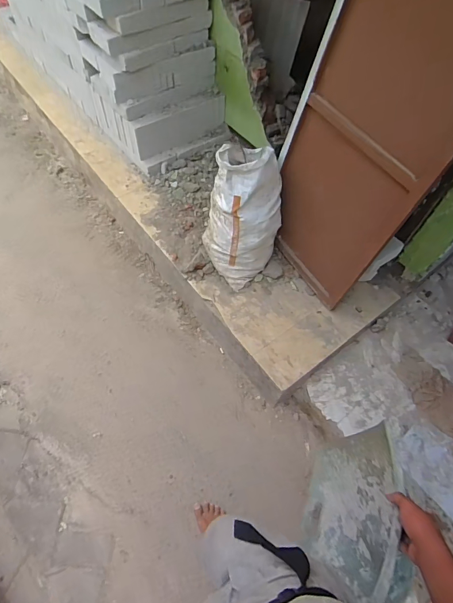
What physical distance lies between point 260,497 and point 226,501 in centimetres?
12.6

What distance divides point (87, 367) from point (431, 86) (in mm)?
1597

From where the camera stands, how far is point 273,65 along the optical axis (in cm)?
203.8

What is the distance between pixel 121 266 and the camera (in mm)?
1878

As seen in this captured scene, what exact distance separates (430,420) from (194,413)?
3.185 ft

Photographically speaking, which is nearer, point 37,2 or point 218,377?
point 218,377

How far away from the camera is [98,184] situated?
2063 mm

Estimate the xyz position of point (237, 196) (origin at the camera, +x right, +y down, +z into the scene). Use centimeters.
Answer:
(4.1, -40.8, 140.3)

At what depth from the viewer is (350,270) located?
4.691 ft

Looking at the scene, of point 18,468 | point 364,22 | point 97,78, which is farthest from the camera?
point 97,78

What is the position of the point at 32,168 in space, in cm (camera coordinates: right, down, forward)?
(-118.6, -81.4, 220.4)

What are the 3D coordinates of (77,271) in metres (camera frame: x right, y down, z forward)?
(-0.764, -0.152, 1.846)

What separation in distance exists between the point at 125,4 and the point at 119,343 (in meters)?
1.442

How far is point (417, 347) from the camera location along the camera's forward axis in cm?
163.9

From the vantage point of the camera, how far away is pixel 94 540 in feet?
4.125

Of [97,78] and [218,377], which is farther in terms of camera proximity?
[97,78]

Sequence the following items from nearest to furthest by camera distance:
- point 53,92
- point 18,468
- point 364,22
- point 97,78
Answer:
point 364,22 < point 18,468 < point 97,78 < point 53,92

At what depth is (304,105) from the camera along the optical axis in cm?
133.6

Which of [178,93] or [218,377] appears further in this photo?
[178,93]

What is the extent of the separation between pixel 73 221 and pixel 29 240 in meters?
0.251

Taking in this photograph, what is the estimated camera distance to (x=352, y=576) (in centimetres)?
86.5

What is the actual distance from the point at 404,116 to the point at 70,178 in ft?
5.998

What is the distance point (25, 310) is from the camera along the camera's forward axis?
1699 millimetres
